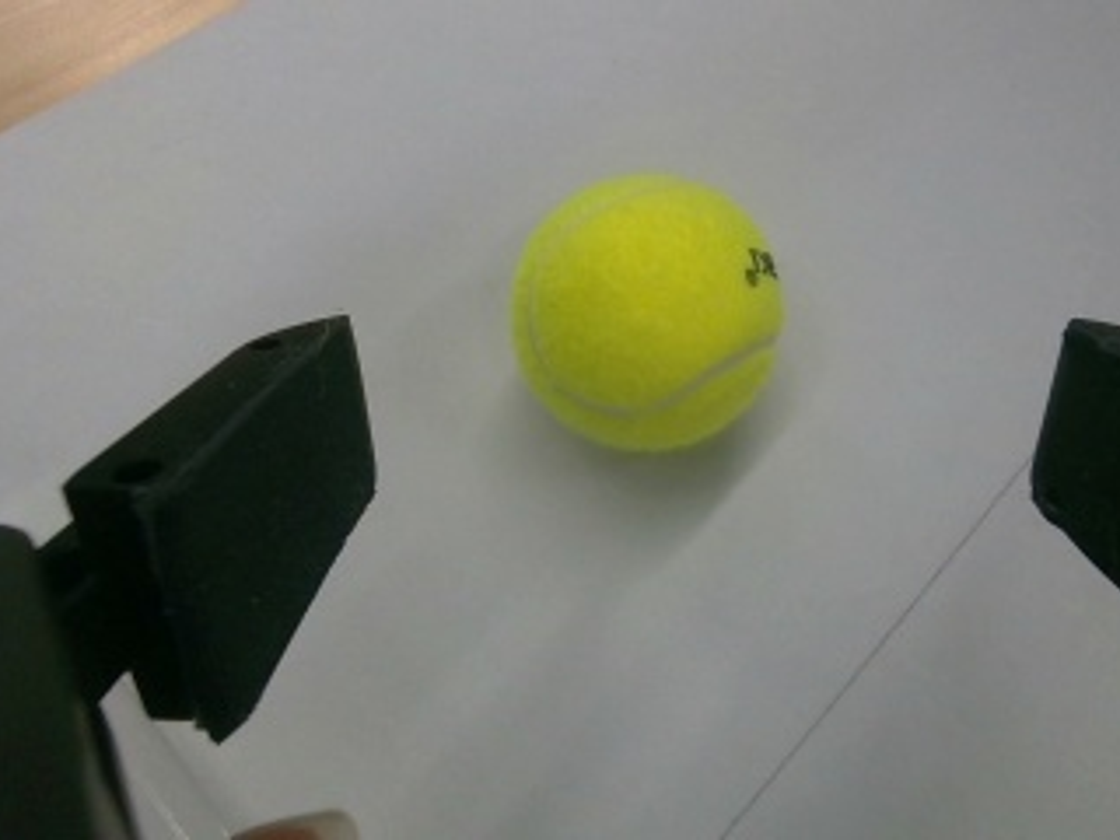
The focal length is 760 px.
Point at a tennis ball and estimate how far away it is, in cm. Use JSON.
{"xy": [645, 302], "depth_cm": 15.6}
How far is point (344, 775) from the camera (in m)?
0.170
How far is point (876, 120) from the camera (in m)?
0.264
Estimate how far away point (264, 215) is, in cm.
23.2
